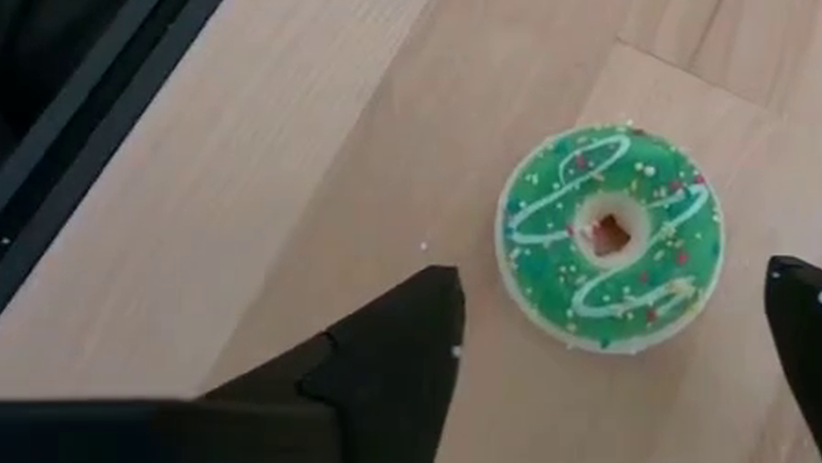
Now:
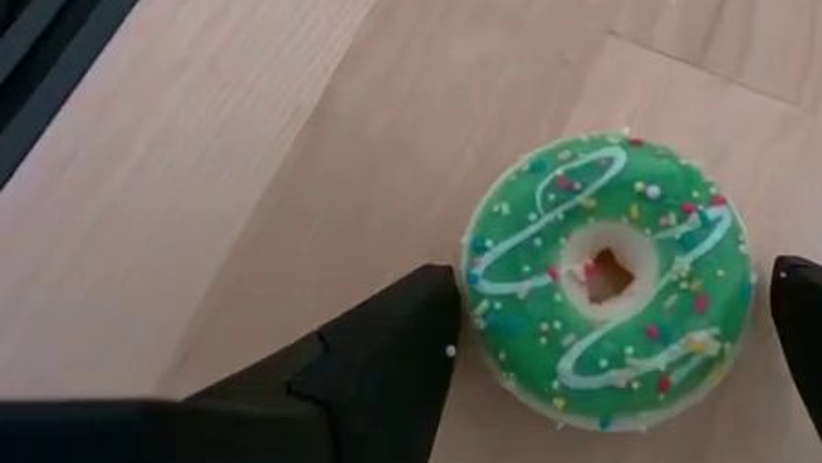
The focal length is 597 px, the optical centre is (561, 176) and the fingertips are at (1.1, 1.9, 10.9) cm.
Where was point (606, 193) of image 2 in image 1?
[613, 171]
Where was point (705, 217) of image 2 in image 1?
[688, 192]
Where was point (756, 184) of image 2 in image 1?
[730, 169]
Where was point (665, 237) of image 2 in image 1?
[656, 207]
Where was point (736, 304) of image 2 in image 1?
[709, 259]
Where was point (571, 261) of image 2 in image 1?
[583, 222]
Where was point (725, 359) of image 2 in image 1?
[699, 300]
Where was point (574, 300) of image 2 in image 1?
[584, 252]
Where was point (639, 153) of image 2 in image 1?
[640, 140]
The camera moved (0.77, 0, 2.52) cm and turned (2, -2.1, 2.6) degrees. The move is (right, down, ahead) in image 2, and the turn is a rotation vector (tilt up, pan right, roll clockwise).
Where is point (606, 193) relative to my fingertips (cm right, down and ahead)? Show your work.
In image 1: (613, 171)
Lens distortion: small
Without the rotation = (613, 171) rotated by (-2, 2.1, -2.6) degrees = (635, 189)
Parallax in x = 635 - 606 = 29 px
Pixels from centre = 635 - 561 = 74 px
Depth = (focal length * move right - pixels from centre * move ahead) / parallax = (597 * 0.77 - 74 * 2.52) / 29 = (459.69 - 186.48) / 29 = 273.21 / 29 = 9.4 cm
Right of the camera = (x - centre x) * depth / focal length = (606 - 561) * 9.4 / 597 = 0.7 cm
Down from the camera = (y - centre y) * depth / focal length = (193 - 176) * 9.4 / 597 = 0.3 cm
From the fingertips = (right, down, depth) - fingertips = (0.7, 0.3, 9.4) - (1.1, 1.9, 10.9) = (-0.4, -1.6, -1.5) cm
Between the fingers? no
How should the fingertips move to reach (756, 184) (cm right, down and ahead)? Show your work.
In image 1: (730, 169)
Lens distortion: small
Without the rotation = (730, 169) rotated by (-2, 2.1, -2.6) degrees = (754, 182)
Parallax in x = 754 - 756 = -2 px, too small to triangulate
Depth by eye ~ 11.1 cm
Right of the camera = (x - centre x) * depth / focal length = (756 - 561) * 11.1 / 597 = 3.6 cm
Down from the camera = (y - centre y) * depth / focal length = (184 - 176) * 11.1 / 597 = 0.1 cm
From the fingertips = (right, down, depth) - fingertips = (3.6, 0.1, 11.1) - (1.1, 1.9, 10.9) = (2.5, -1.8, 0.2) cm
Between the fingers? maybe
